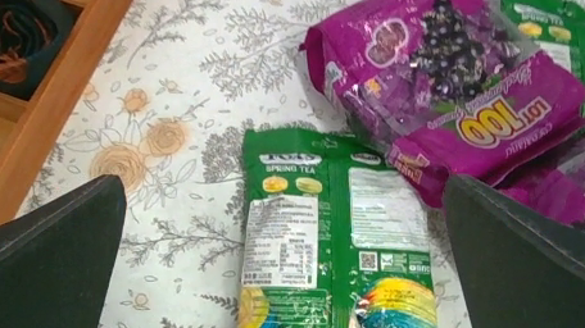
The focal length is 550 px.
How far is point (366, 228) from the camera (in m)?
0.360
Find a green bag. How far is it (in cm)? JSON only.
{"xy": [335, 277], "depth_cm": 34.3}
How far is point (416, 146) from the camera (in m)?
0.345
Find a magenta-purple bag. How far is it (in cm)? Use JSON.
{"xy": [449, 89], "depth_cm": 38.0}
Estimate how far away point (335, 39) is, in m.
0.375
